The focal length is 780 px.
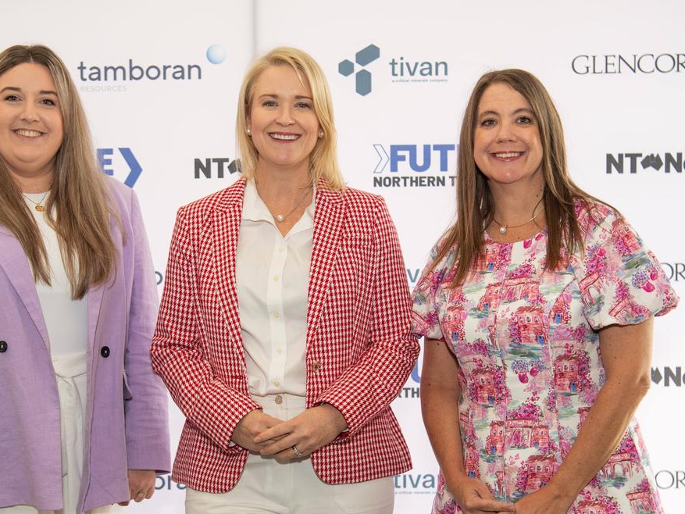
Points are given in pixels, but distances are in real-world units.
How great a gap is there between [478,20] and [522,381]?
2.44 meters

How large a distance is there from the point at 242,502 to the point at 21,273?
0.84 m

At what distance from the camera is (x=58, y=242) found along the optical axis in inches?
85.3

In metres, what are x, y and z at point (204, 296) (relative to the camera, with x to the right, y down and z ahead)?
(-0.37, 0.11, 2.07)

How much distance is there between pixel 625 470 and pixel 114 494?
53.6 inches

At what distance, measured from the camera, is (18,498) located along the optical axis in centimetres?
201

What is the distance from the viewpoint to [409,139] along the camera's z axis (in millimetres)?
3911

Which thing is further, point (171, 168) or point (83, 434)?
point (171, 168)

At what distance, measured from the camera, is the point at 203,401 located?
6.48 ft

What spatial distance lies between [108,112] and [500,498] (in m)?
2.75

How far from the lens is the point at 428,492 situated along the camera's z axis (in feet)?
13.0

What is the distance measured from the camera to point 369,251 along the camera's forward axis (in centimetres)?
216

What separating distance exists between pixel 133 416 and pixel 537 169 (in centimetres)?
138

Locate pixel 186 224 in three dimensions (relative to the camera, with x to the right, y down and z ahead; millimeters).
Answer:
(-432, -90, 2145)

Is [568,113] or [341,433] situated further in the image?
[568,113]

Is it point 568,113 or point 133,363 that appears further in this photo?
point 568,113

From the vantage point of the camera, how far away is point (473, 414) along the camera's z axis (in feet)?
6.84

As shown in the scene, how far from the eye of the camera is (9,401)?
202cm

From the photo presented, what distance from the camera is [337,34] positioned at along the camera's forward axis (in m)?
3.88

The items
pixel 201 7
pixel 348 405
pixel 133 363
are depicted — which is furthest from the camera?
pixel 201 7

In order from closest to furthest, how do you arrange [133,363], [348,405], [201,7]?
1. [348,405]
2. [133,363]
3. [201,7]

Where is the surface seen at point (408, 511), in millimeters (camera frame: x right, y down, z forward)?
(327, 1274, 3952)

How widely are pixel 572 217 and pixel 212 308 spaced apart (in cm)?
96
